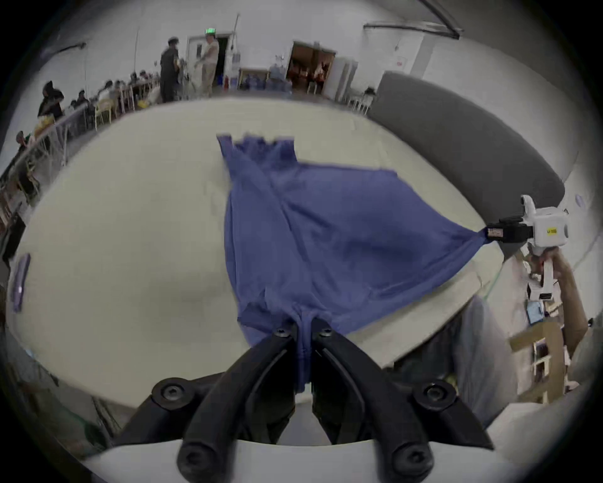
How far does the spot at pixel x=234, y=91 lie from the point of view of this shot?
377.8 cm
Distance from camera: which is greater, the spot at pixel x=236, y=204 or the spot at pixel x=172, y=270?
the spot at pixel x=236, y=204
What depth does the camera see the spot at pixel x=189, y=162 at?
34.1 cm
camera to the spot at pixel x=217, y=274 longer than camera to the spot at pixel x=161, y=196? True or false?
false
